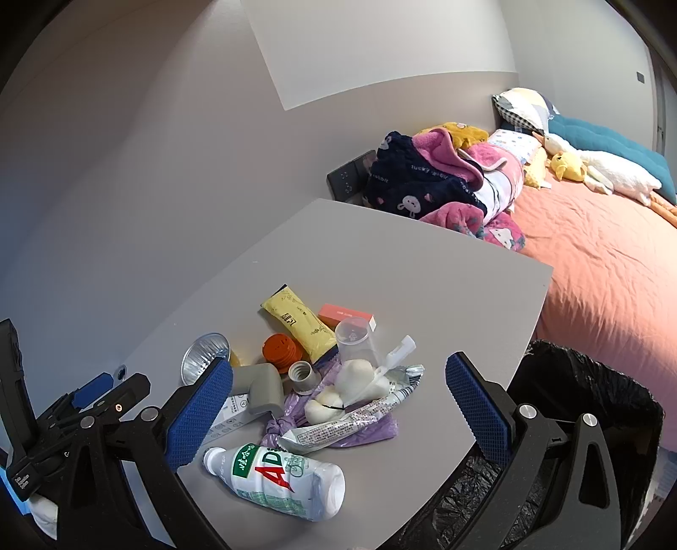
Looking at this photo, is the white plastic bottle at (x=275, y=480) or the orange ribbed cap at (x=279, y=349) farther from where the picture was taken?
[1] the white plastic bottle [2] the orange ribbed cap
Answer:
2
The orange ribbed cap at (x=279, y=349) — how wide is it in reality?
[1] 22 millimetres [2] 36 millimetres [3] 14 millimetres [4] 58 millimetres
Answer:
2
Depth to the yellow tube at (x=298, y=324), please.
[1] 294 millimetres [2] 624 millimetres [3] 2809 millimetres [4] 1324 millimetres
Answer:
1
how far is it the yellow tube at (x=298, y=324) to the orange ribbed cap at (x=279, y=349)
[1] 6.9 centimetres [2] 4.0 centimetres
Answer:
2
